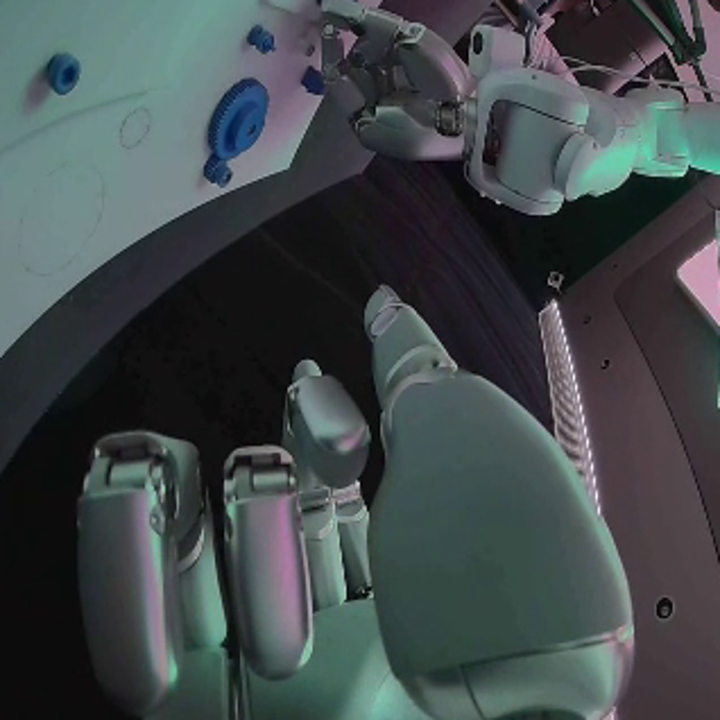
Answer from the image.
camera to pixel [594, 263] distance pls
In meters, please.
About 2.38 m from the camera.
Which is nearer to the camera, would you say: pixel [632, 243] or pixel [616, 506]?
The nearer one is pixel [616, 506].
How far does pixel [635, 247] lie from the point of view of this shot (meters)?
Approximately 2.05 m.
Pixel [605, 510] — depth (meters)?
1.16 m, roughly.
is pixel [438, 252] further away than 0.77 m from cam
Yes
